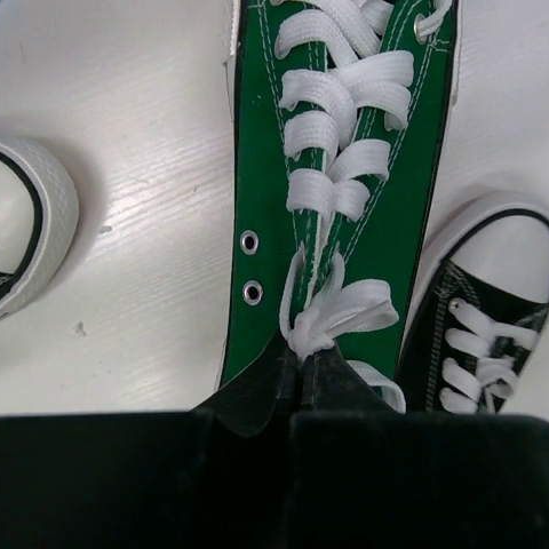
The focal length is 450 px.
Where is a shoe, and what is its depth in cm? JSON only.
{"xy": [17, 197], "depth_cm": 22.3}
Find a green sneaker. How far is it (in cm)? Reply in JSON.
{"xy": [342, 85], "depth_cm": 13.6}
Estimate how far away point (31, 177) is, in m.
0.223
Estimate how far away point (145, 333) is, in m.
0.285
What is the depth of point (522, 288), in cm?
25.2
